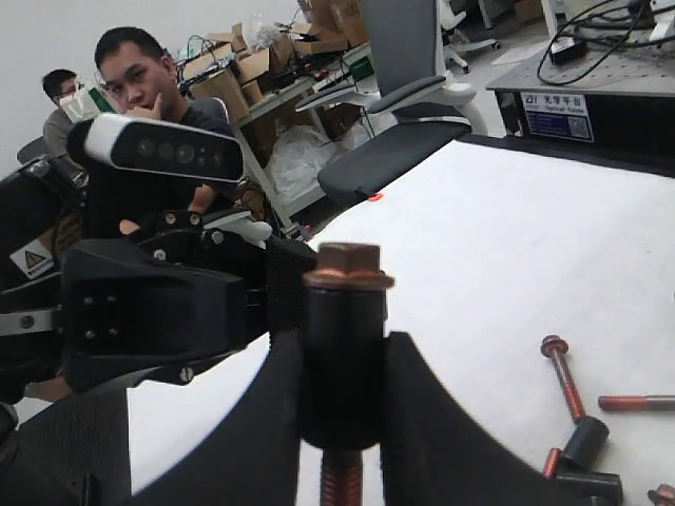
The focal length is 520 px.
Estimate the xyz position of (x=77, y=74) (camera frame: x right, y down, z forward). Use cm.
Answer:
(-162.3, -95.5, 315.9)

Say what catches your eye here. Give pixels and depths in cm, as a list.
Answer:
- dark sleeve (343, 364): 10.4 cm
- bolt (348, 267): 10.7 cm

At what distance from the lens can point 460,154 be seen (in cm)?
79.5

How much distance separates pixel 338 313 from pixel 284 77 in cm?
243.5

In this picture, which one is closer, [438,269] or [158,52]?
[438,269]

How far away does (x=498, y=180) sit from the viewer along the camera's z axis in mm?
675

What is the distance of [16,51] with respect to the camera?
301.7 cm

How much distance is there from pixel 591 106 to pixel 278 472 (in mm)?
706

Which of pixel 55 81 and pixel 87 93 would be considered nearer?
pixel 87 93

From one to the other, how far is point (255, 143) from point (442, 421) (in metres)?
2.87

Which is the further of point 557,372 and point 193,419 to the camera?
point 193,419

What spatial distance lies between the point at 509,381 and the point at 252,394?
36.1 cm

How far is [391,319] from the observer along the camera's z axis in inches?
21.06

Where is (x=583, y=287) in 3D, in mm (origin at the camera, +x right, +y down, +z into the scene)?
(209, 49, 453)

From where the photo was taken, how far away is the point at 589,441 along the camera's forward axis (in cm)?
32.7

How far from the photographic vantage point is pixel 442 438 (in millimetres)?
77

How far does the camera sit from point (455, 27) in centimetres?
433.4

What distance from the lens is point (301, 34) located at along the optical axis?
2.58m
